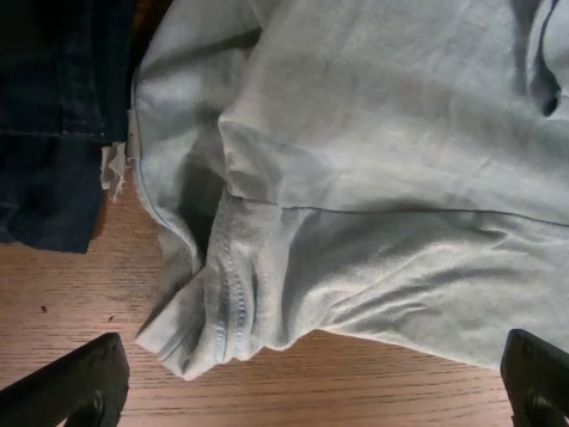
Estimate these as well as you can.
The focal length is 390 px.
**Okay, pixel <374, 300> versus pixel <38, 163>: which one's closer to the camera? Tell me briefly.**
Pixel <38, 163> is nearer.

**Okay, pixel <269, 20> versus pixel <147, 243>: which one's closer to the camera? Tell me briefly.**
Pixel <269, 20> is nearer.

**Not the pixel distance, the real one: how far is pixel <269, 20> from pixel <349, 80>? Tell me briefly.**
roughly 32mm

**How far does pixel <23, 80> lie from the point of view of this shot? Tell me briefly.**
It's roughly 116mm from the lens.

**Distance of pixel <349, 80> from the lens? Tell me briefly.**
131mm.

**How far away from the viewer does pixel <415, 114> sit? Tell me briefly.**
Close to 135mm.

